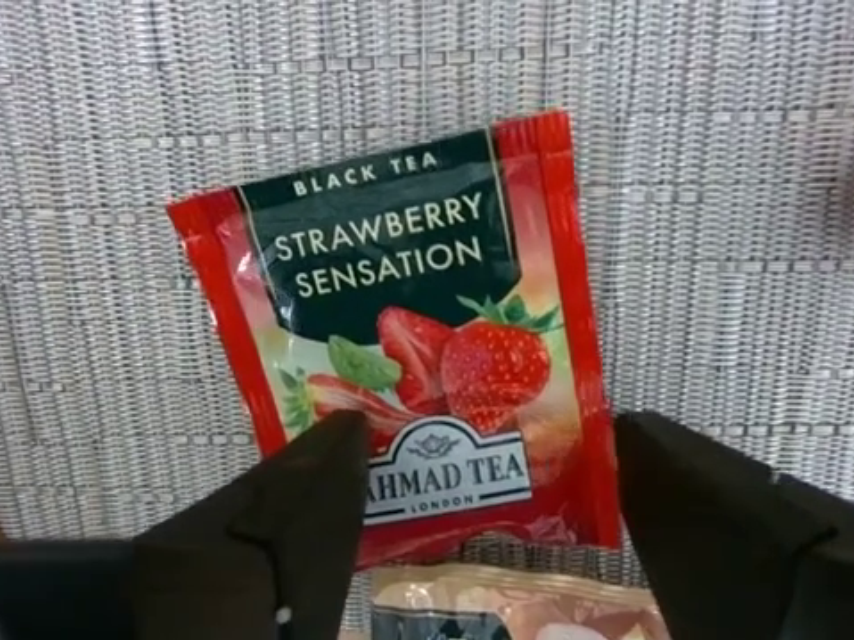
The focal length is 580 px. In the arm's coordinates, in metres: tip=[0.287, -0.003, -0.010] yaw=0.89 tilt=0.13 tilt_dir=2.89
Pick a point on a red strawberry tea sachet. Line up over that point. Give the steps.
Red strawberry tea sachet: at (389, 264)
Going straight down, the gripper lands at: (489, 423)
Gap right in the image ≈ -0.017 m
Gap up in the image ≈ 0.031 m
Image right, in the arm's axes = (cos(yaw), sin(yaw)) = (cos(0.89), sin(0.89)) = (0.629, 0.777)
Image up, in the arm's axes = (-sin(yaw), cos(yaw)) = (-0.777, 0.629)
Move = gap right × image right + gap up × image up = -0.017 × (0.629, 0.777) + 0.031 × (-0.777, 0.629) = (-0.035, 0.006) m
Goal = tip + move = (0.287, -0.003) + (-0.035, 0.006) = (0.252, 0.003) m
Distance to move = √((-0.035)² + 0.006²) = 0.036 m
Lined up to begin with (within 0.02 m)? 0.036 ≥ 0.02, so no
